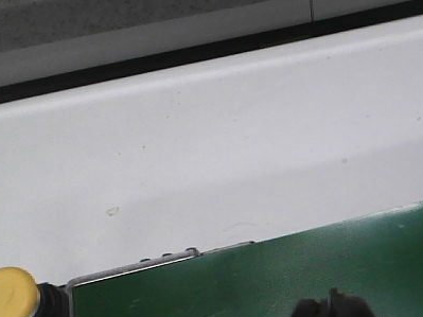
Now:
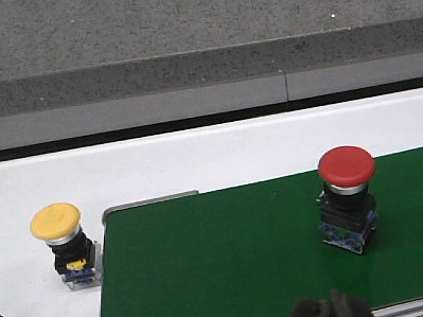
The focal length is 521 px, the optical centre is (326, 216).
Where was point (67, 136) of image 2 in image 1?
[5, 86]
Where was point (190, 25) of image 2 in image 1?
out of view
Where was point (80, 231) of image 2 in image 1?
[43, 297]
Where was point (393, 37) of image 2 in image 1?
out of view
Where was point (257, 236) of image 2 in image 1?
out of view
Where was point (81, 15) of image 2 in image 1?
out of view
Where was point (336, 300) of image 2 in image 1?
on the gripper
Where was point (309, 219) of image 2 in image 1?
hidden
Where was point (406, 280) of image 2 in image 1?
out of view
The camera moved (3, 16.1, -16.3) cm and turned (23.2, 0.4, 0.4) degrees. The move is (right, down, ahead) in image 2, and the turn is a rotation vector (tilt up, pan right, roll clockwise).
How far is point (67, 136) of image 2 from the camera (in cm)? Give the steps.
Match in image 1: (5, 86)
Lens distortion: small
Corrected for the turn = (5, 86) rotated by (-23.2, -0.4, -0.4) degrees = (5, 302)
Shift in y = 302 - 136 = 166 px
Pixels from centre = 302 - 216 = 86 px
Depth = (focal length · move down - pixels from centre · move ahead) / shift = (521 · 16.1 - 86 · (-16.3)) / 166 = (8388.1 - (-1401.8)) / 166 = 9789.9 / 166 = 59.0 cm
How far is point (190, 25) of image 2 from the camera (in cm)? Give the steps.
Match in image 1: out of view, so can't triangulate
Depth by eye ≈ 57.7 cm
